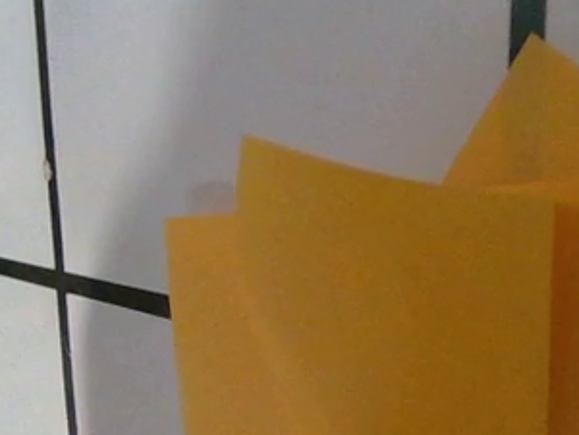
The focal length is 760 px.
**Need depth of point (6, 176) from the camera. Roughly is fine.**
I'd say 16cm.

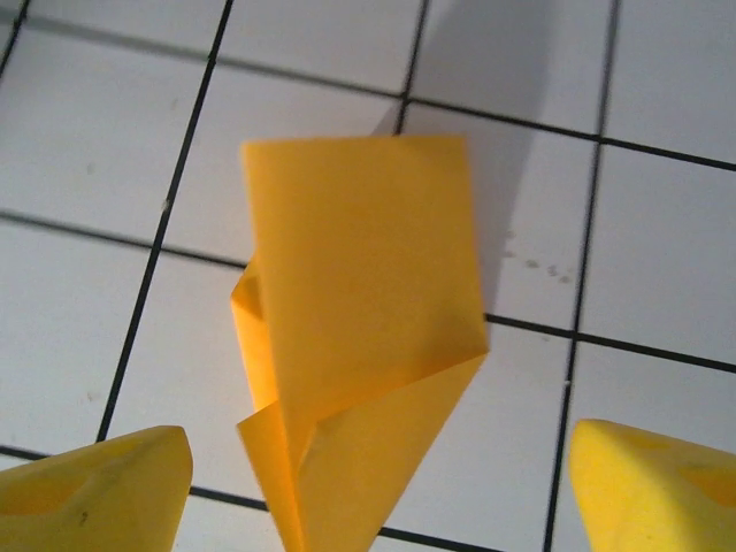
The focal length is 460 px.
**Need depth of point (695, 446) from the camera. Roughly is fine.**
I'd say 7cm.

